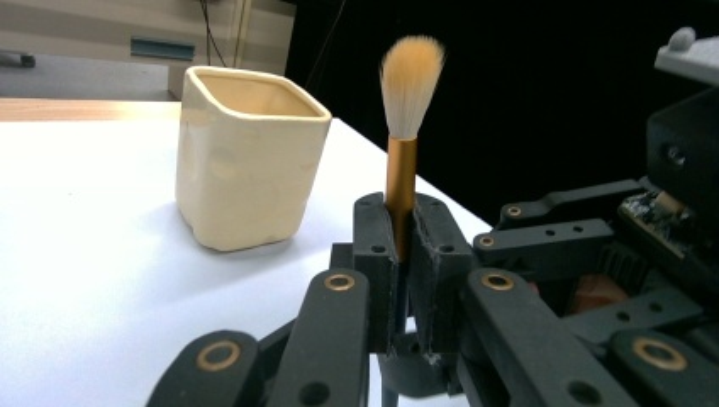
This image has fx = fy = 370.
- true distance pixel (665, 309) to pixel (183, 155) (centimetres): 26
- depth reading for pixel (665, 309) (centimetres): 10
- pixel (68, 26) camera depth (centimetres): 113
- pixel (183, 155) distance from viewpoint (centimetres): 25
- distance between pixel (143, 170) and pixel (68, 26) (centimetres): 120
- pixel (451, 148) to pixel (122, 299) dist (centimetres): 98
